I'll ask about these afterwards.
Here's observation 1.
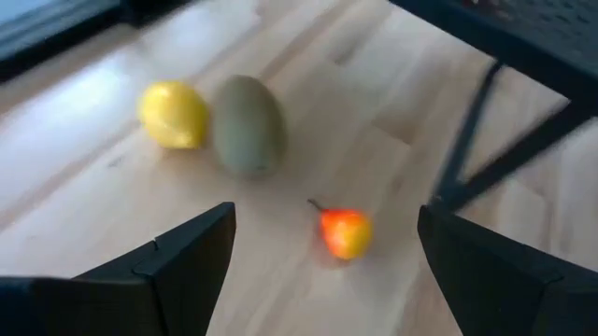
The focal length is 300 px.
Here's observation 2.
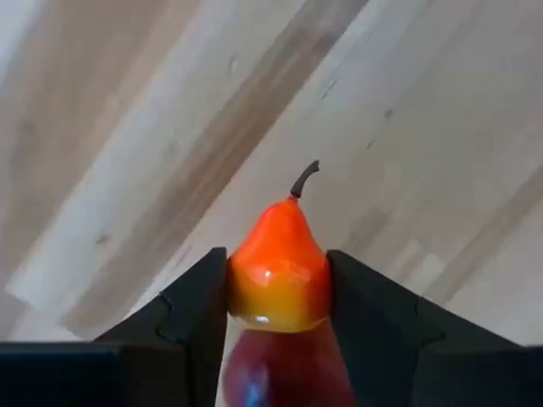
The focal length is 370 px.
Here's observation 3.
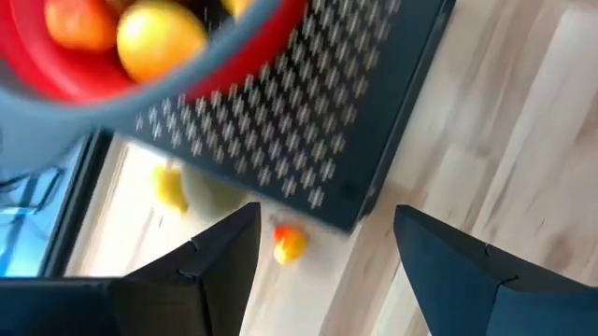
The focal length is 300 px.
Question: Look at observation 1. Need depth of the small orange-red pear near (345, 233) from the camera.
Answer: 18.3 centimeters

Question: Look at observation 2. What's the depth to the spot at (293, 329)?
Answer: 9.4 centimeters

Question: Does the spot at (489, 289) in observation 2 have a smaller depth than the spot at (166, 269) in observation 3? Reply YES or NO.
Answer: NO

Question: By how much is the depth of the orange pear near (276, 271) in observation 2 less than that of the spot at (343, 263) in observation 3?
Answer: 20.0 centimeters

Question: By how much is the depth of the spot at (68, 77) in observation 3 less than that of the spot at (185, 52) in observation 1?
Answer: 11.9 centimeters

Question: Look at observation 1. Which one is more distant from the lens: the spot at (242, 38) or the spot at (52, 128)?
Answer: the spot at (242, 38)

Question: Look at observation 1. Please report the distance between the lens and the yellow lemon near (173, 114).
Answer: 19.2 centimeters

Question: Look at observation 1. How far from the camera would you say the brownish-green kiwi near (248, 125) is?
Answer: 18.7 centimeters

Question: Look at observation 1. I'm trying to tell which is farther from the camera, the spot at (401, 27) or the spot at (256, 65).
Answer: the spot at (401, 27)

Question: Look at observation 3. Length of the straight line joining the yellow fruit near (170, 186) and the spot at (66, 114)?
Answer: 21.1 centimeters

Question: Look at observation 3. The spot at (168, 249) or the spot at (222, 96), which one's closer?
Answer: the spot at (222, 96)

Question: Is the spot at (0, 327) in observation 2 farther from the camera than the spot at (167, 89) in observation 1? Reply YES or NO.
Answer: NO

